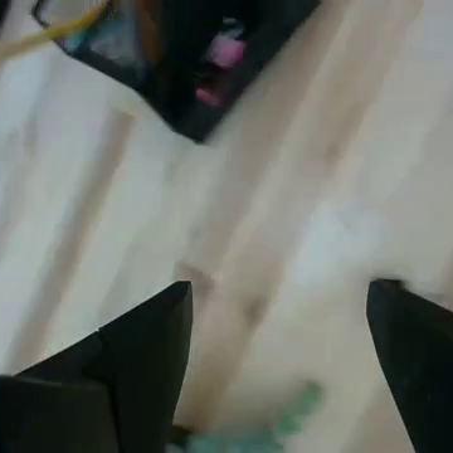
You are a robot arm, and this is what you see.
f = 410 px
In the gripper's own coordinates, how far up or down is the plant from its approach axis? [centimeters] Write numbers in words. down by seventeen centimetres
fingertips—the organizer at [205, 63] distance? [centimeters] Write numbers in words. twenty-five centimetres
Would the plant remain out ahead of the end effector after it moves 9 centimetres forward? yes
